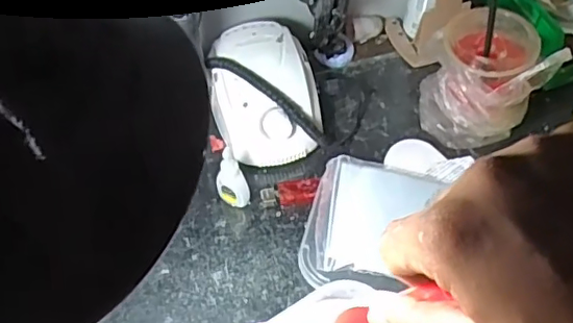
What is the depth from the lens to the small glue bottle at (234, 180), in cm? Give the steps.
Edges: (222, 151), (248, 204)
Actual size across the line of sight ≈ 5.7 cm
Size in pixels = sqrt((248 - 222)^2 + (204 - 151)^2) = 59 px
Focal length ≈ 610 px
Distance = focal length * actual size / size in pixels = 610 * 5.7 / 59 = 58.9 cm
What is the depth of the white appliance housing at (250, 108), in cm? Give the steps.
Edges: (263, 20), (263, 167)
Actual size across the line of sight ≈ 15.6 cm
Size in pixels = 167 - 20 = 147 px
Distance = focal length * actual size / size in pixels = 610 * 15.6 / 147 = 64.7 cm
